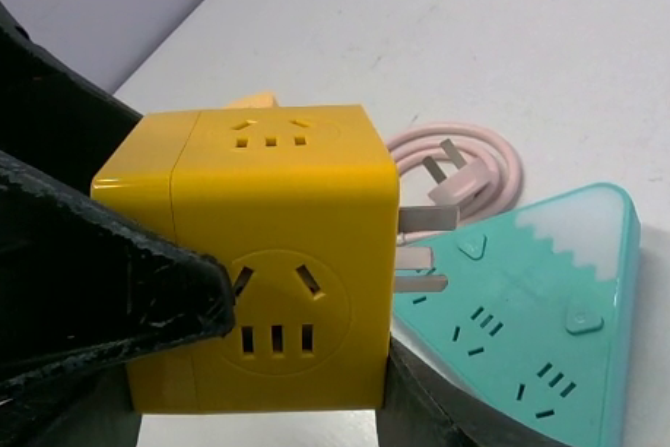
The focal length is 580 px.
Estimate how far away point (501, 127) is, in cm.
37.9
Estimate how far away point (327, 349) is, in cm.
12.2
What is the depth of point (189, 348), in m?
0.121
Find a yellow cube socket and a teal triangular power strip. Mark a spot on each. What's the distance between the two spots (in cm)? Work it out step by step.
Yellow cube socket: pixel (282, 193), depth ≈ 10.6 cm
Teal triangular power strip: pixel (527, 326), depth ≈ 26.3 cm
Difference in the image plane ≈ 12.0 cm
Depth difference = 26.3 - 10.6 = 15.7 cm
Total distance = sqrt(difference in the image plane^2 + depth difference^2) = sqrt(12.0^2 + 15.7^2) = 19.8 cm
